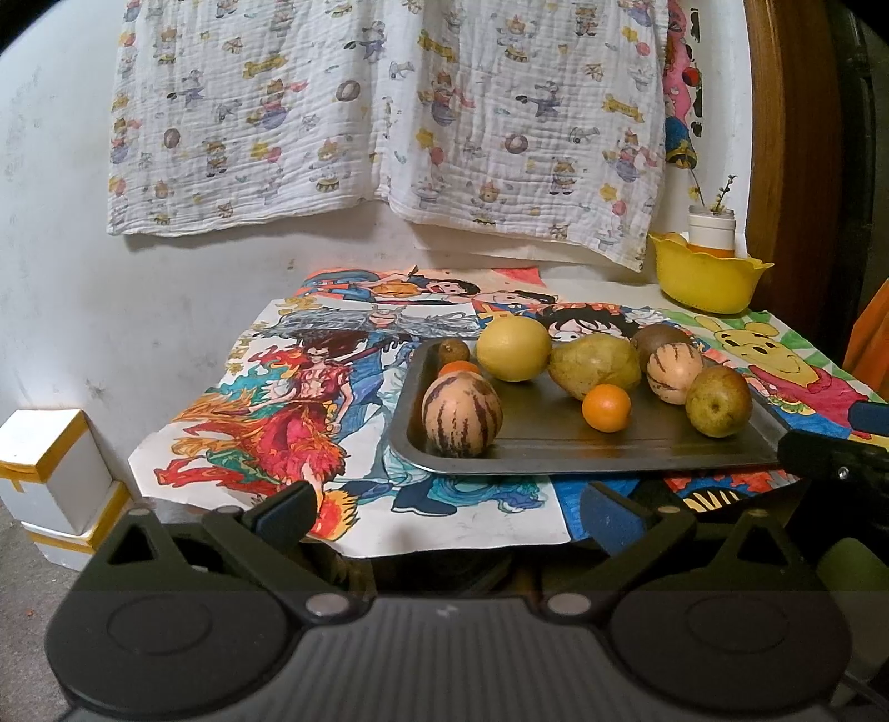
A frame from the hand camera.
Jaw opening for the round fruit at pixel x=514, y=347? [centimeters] approximately 5.8 cm
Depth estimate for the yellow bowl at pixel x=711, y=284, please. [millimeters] approximately 505 mm
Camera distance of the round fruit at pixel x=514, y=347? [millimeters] approximately 318 mm
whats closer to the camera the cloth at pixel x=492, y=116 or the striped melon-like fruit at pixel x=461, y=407 the striped melon-like fruit
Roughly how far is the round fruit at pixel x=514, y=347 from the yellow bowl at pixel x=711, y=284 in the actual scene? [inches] approximately 15.8 in
